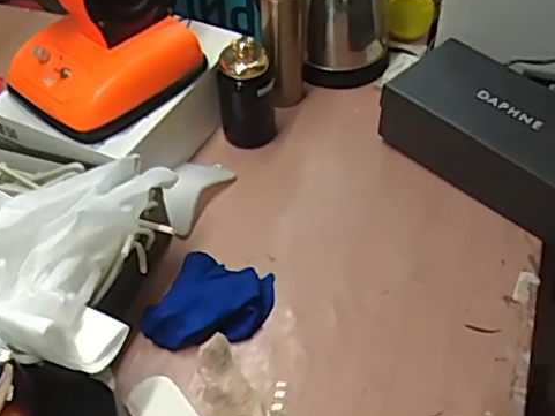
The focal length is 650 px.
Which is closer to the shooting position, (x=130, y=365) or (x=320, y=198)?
(x=130, y=365)

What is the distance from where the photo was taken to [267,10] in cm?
88.6

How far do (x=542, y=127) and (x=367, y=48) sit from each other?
312 millimetres

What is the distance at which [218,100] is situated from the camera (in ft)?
3.009

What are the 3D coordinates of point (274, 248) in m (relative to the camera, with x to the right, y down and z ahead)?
(-0.004, 0.051, 0.833)

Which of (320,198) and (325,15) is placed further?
(325,15)

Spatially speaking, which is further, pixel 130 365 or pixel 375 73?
pixel 375 73

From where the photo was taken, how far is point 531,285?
77.6 cm

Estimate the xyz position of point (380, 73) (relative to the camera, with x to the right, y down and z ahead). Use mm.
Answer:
(161, -211, 1014)

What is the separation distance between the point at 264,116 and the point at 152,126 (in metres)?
0.168

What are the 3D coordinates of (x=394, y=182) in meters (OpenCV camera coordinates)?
(0.161, -0.035, 0.894)

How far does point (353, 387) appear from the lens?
0.705m

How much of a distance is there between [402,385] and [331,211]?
0.873 feet

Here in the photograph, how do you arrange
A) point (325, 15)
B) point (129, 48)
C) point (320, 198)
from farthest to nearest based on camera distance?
point (325, 15) → point (320, 198) → point (129, 48)

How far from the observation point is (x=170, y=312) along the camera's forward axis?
0.747 m

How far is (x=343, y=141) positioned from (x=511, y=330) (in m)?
0.363

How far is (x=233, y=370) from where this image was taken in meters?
0.691

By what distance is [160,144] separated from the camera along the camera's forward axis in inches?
33.84

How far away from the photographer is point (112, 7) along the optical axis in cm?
77.0

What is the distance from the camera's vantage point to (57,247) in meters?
0.631

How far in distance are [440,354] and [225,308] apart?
245 millimetres

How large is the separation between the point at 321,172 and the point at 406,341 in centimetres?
28.6

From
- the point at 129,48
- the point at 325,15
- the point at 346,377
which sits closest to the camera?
the point at 346,377
